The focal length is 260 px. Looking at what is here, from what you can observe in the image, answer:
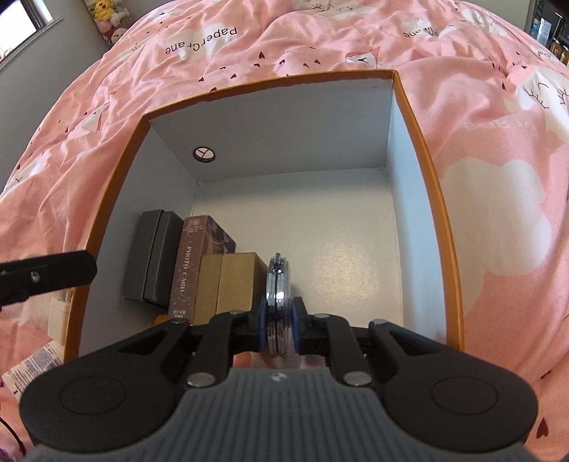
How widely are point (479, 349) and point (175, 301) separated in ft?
0.685

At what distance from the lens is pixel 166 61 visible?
43.3 cm

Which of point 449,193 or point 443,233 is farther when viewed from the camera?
point 449,193

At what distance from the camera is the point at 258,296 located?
138 mm

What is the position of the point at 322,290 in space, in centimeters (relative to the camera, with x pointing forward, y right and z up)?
(21.8, 3.6, -4.2)

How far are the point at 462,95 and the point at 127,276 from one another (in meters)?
0.370

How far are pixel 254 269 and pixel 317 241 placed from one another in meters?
0.079

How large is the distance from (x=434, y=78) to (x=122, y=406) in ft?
1.242

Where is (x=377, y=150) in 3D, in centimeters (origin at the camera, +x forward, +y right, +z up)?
(23.0, 9.3, 8.5)

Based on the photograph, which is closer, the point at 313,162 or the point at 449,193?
the point at 449,193

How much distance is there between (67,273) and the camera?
0.103m

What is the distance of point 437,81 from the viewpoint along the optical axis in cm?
23.7

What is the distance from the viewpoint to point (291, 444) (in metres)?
0.036

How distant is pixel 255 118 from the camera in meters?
0.210

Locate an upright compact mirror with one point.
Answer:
(278, 302)

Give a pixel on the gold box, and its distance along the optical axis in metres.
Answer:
(231, 281), 0.181 metres

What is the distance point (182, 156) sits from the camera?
0.255 m

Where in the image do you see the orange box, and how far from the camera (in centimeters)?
(441, 213), 10.6 centimeters

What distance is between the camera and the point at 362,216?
0.237 metres

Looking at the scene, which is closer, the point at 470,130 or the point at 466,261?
the point at 466,261
